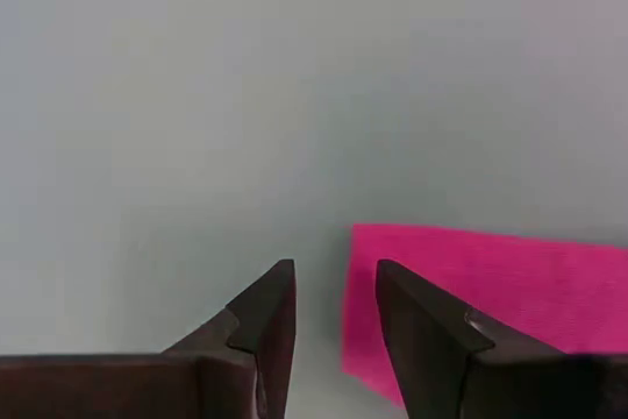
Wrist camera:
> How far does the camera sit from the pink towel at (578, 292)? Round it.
12 cm
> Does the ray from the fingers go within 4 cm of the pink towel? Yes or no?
no
